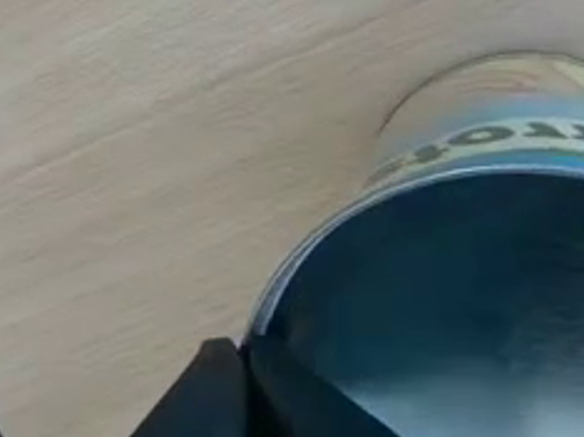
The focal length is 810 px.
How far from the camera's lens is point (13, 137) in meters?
0.201

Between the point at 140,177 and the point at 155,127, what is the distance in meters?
0.013

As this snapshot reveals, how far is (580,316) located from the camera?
0.122m

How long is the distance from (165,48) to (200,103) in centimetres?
1.6

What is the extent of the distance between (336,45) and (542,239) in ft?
0.284

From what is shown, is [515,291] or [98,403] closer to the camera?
[515,291]

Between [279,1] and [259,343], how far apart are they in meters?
0.107

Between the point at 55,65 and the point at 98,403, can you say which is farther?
the point at 98,403

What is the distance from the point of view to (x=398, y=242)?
0.390ft

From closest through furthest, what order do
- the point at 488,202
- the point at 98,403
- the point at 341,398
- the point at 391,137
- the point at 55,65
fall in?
the point at 341,398, the point at 488,202, the point at 391,137, the point at 55,65, the point at 98,403

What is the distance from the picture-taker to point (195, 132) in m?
0.198

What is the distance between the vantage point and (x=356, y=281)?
0.121 m

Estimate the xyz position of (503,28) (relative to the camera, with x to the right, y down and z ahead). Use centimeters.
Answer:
(4.5, -4.2, 18.7)

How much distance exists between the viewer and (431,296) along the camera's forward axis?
12.2 centimetres

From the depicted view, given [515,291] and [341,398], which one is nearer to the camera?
[341,398]

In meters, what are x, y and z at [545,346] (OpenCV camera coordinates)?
(0.036, 0.019, 0.125)

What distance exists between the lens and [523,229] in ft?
0.390

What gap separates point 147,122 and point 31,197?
3.8 cm

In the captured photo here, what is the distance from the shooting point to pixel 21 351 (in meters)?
0.218

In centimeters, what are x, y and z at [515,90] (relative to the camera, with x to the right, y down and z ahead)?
(4.2, -2.4, 16.4)

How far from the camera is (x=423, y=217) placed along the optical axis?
4.64 inches

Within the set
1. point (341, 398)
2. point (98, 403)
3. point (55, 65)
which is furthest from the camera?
point (98, 403)
